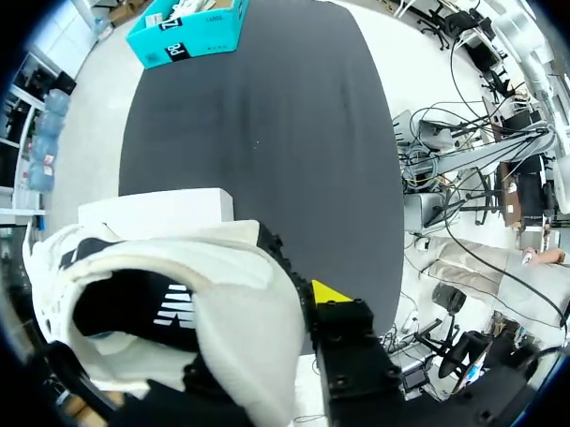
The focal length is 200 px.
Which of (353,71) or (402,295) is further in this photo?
(402,295)

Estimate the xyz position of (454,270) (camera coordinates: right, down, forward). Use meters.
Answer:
(1.226, 0.426, 0.999)

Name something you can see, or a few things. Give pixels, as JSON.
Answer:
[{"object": "cream shoe", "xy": [240, 301]}]

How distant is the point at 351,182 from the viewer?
16.34 inches

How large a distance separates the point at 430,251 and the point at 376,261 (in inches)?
52.51

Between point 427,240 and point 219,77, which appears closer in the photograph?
point 219,77

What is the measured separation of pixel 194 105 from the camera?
0.38 meters

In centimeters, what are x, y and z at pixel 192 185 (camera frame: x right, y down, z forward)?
(-19.3, -5.7, 37.7)

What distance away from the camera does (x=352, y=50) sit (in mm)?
422

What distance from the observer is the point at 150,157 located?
0.36 metres

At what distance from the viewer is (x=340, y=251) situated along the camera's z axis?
1.354 ft

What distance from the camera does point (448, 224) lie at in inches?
37.35

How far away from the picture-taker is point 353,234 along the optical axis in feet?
1.37

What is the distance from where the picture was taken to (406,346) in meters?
1.21

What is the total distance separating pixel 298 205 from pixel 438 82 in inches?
97.81

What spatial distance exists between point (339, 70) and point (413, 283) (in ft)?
5.14

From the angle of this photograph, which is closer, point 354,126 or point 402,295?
point 354,126

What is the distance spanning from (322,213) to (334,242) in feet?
0.22
